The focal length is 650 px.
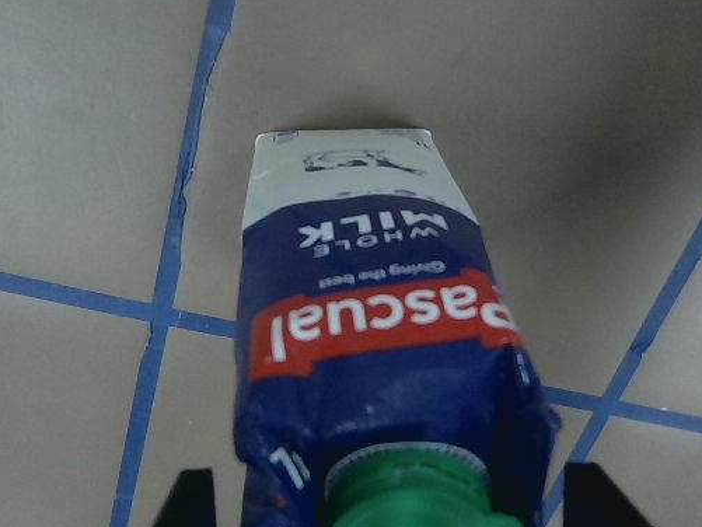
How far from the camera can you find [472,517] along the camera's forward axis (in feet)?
0.374

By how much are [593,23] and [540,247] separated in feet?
0.329

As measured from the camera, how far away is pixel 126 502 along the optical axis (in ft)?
1.193

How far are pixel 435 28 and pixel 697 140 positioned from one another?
0.128m

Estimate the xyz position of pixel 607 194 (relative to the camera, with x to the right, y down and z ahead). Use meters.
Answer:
(0.116, -0.031, 0.297)

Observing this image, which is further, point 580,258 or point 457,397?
point 580,258

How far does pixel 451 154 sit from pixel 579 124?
5.6cm

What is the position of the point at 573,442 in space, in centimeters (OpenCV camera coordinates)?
(12.3, 9.8, 36.3)

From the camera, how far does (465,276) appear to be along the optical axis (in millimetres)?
137

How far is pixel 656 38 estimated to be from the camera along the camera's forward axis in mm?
267

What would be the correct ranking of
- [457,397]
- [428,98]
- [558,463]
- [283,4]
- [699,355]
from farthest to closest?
[558,463], [699,355], [428,98], [283,4], [457,397]

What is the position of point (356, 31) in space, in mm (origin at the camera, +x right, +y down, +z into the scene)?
(2, -93, 259)

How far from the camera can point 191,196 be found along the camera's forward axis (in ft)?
0.938

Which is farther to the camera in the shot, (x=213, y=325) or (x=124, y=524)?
(x=124, y=524)

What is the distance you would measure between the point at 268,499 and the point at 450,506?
0.108ft

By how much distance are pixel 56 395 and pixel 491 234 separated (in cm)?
23.0

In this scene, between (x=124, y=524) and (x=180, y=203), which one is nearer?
(x=180, y=203)

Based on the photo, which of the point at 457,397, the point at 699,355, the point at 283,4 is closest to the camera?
the point at 457,397

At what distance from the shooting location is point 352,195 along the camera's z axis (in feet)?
0.576

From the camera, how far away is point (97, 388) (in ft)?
1.080

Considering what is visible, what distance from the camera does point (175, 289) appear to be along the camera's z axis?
12.05 inches

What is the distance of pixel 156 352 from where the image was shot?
0.321 meters

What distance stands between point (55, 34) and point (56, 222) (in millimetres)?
81
